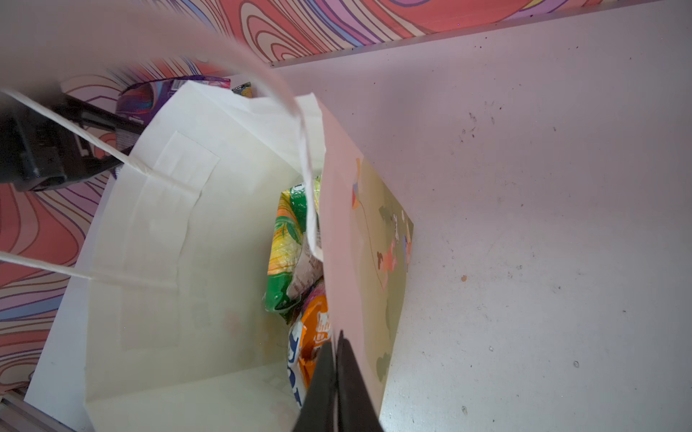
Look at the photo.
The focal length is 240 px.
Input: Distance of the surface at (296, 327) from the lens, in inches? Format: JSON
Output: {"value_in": 7.6}
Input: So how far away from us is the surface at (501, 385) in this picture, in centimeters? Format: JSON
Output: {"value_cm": 27.4}
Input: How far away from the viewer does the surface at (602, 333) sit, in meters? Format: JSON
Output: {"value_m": 0.262}
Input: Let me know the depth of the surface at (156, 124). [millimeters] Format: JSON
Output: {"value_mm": 178}
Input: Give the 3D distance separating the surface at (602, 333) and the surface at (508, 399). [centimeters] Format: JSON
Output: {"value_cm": 12.1}
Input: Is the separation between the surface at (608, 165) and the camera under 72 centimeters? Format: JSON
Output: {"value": true}
